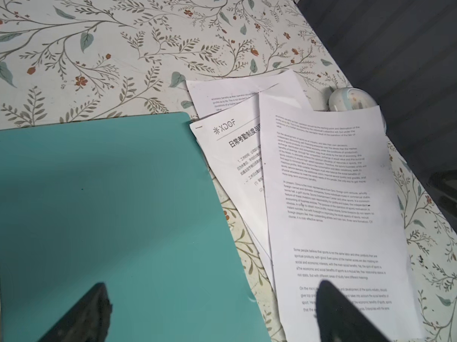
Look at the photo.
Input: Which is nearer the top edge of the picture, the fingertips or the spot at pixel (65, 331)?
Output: The fingertips.
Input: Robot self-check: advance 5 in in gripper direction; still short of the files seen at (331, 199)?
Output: Yep.
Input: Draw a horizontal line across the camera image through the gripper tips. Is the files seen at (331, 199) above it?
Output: Yep.
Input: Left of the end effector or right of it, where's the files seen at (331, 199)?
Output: Right.
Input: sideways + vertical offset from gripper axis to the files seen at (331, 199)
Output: 6.9 in to the right and 5.2 in down.
